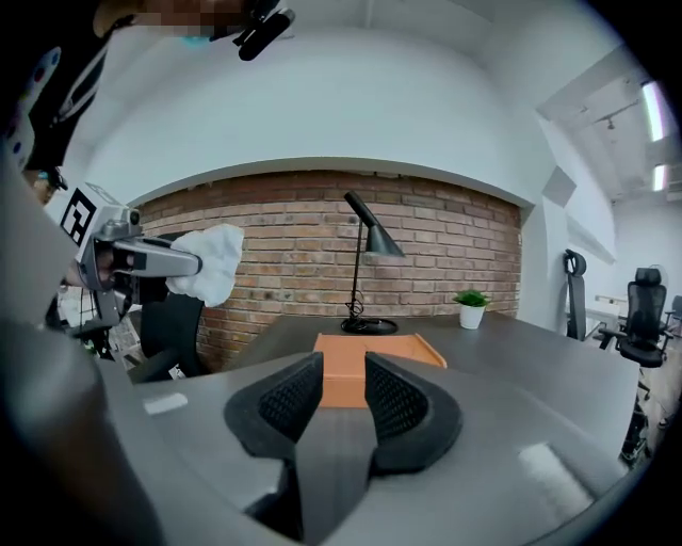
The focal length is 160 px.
I need to know which is nearer the camera, the point at x=197, y=250 or the point at x=402, y=285. Answer: point at x=197, y=250
Where along the depth axis is the point at x=342, y=258, counting from the camera (centimeters)? Number only. Answer: 72.3
Compared with the point at x=244, y=134, is the point at x=471, y=243 closer to the camera? Write 1 for yes and 0 for no. Answer: 0
Is the point at x=355, y=374 at a shallower depth than the point at x=326, y=202? Write 1 for yes and 0 for no. Answer: 1
For the log: distance between the point at x=244, y=134 and the point at x=471, y=243 (centimeters)? Number only. Answer: 126.9
Give the 3D distance separating the point at x=402, y=285 and the point at x=197, y=250. Give it in centimeters. Number only. Answer: 74.3
